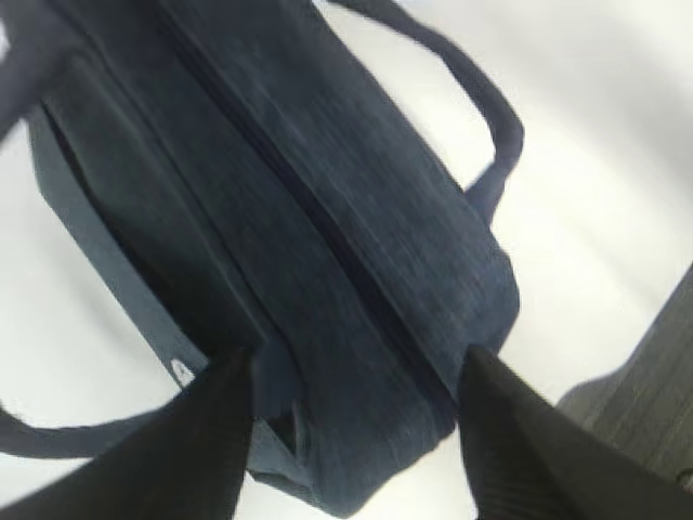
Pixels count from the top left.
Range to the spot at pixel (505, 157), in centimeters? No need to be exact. 41 centimetres
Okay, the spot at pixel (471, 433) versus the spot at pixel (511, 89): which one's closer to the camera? the spot at pixel (471, 433)
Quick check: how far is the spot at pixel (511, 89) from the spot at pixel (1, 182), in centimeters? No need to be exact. 36 centimetres
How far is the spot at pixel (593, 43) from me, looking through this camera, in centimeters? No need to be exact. 45 centimetres
